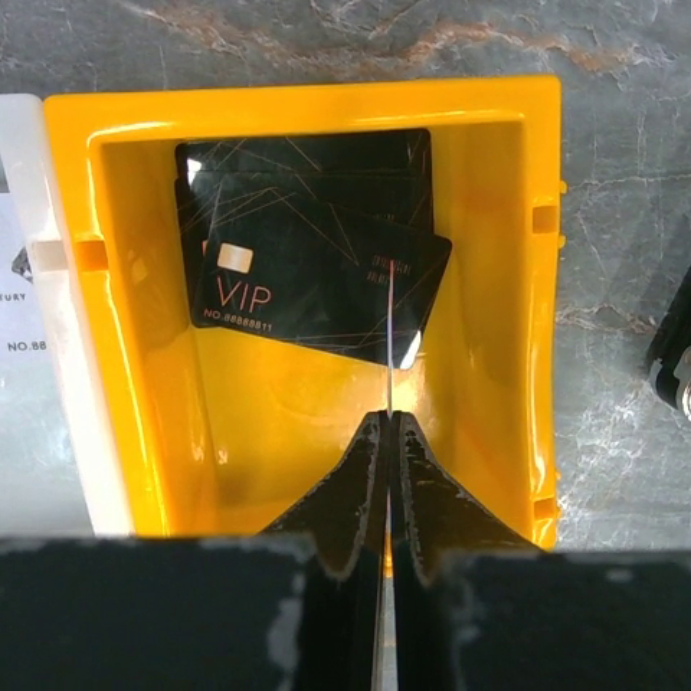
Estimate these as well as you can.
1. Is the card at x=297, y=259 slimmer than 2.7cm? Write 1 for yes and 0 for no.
0
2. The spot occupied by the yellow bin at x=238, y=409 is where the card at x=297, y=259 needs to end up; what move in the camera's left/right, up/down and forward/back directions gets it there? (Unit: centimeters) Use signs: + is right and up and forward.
[-2.6, -5.5, 2.0]
